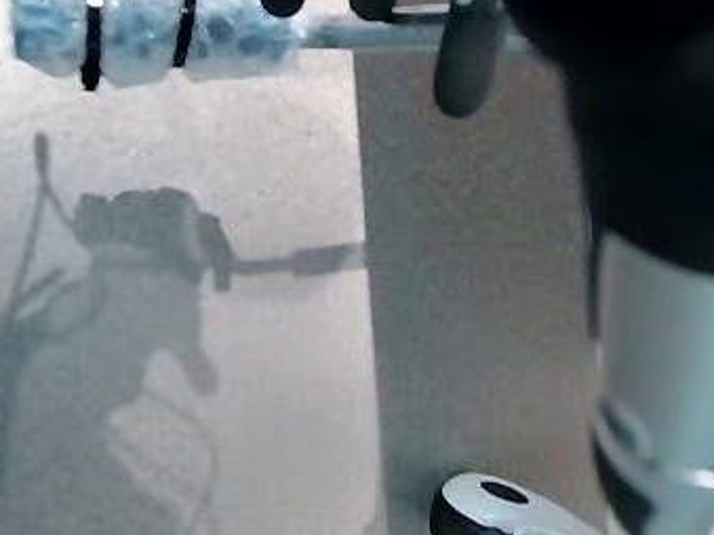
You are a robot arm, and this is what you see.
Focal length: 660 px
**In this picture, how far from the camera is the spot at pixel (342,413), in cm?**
57 cm

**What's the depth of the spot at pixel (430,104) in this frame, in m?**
0.59 m

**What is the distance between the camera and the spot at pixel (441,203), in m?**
0.60 m

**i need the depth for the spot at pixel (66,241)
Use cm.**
46 cm

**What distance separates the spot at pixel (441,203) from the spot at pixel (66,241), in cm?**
32 cm

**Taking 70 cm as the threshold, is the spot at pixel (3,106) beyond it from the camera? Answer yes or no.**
no

